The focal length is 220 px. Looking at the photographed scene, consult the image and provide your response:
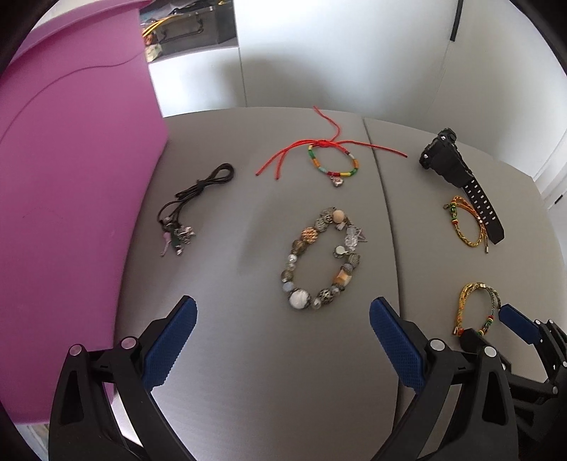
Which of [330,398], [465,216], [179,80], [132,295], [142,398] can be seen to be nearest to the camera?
[142,398]

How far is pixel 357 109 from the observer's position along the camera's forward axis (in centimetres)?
48.4

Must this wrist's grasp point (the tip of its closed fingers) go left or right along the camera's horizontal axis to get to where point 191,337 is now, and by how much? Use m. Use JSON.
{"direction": "left", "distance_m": 0.062}

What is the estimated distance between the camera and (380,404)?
4.04 inches

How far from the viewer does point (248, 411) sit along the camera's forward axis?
0.10 meters

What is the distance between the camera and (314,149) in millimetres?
204

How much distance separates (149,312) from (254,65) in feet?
1.96

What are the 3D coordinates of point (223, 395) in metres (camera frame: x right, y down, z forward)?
(-0.039, 0.101, 0.108)

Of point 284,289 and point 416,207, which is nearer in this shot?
point 284,289

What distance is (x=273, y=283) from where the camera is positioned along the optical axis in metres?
0.14

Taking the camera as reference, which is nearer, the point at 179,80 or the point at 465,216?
the point at 465,216

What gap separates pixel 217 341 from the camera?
4.92 inches

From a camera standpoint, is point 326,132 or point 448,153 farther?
point 326,132

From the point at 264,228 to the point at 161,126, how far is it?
0.17m

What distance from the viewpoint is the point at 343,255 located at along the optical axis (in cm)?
15.1

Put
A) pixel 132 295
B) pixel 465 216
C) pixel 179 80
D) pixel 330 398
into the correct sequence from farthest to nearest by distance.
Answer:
pixel 179 80 → pixel 465 216 → pixel 132 295 → pixel 330 398

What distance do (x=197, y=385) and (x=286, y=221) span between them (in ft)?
0.45

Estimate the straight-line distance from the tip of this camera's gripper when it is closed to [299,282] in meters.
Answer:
0.02

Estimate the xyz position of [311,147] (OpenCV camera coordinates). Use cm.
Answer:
(2.6, -8.6, 19.7)

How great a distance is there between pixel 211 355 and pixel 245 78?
0.64m

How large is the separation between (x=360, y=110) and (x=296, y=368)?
59.0cm

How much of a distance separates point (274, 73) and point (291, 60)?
0.06 metres

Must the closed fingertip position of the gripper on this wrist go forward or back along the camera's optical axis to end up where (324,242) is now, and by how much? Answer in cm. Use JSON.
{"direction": "forward", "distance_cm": 2.6}

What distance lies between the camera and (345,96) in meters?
0.46

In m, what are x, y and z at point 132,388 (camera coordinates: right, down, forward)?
(-0.045, 0.045, 0.041)

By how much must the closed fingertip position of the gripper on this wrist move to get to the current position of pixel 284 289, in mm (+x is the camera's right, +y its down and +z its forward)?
(0, -1, 8)

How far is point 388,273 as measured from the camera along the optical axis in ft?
0.48
